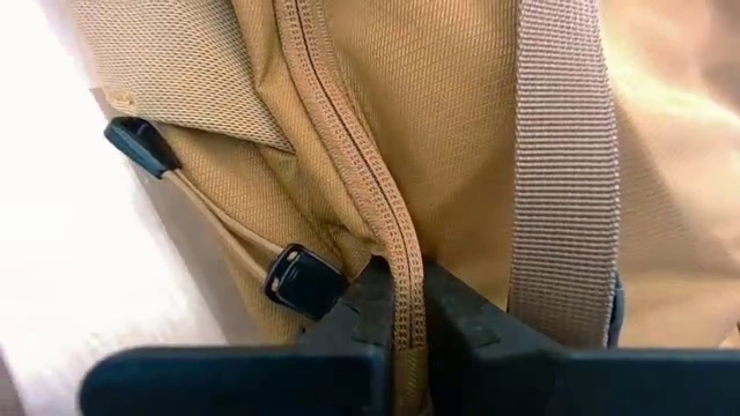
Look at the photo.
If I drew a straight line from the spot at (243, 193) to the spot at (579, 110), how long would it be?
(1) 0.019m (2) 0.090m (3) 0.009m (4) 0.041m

2

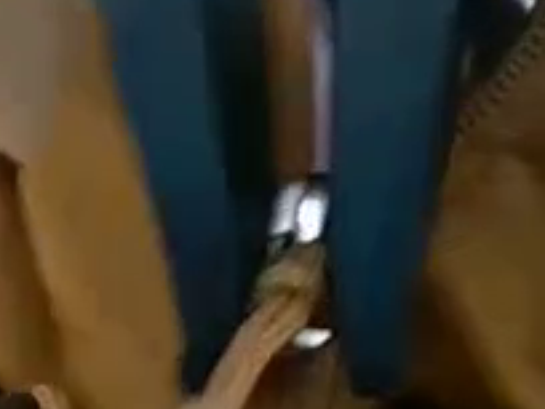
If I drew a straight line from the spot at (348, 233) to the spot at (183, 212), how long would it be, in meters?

0.018m

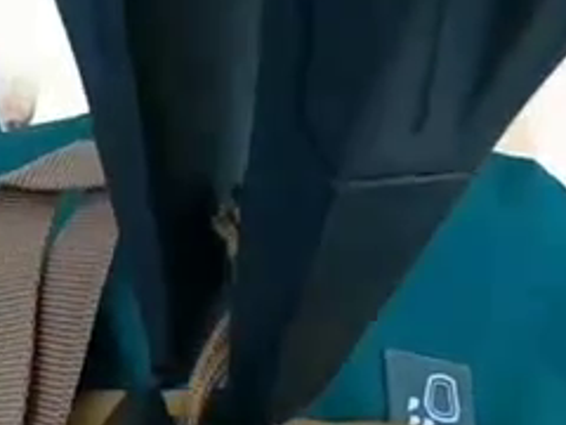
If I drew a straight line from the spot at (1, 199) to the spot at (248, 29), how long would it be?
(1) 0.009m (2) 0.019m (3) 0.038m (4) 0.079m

4

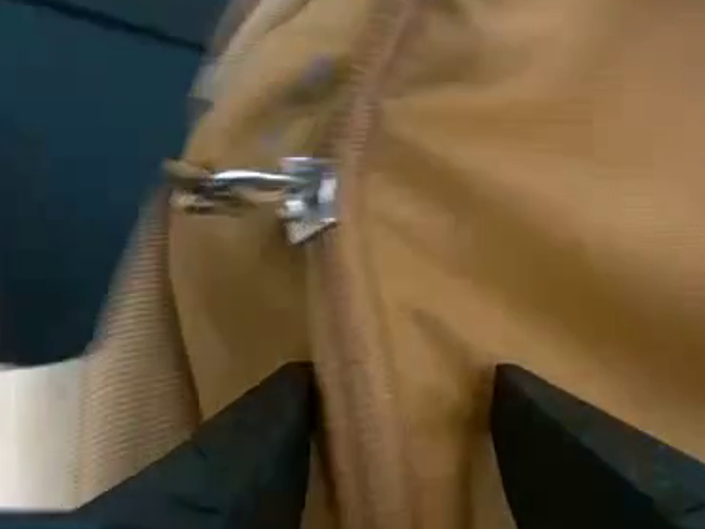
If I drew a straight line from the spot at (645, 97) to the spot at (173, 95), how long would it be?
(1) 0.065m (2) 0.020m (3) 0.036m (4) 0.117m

4

